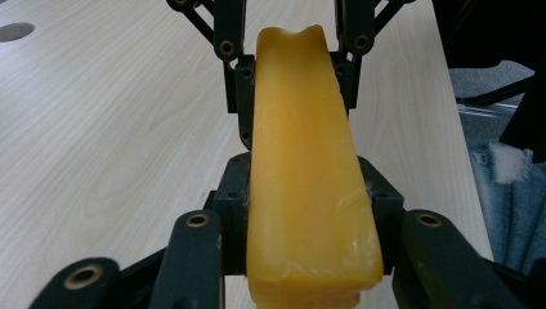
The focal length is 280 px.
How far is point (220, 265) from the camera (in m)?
0.06
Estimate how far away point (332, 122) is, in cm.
8.8
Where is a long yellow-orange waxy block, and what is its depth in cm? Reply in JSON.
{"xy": [313, 251], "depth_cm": 6.6}
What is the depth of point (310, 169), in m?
0.08
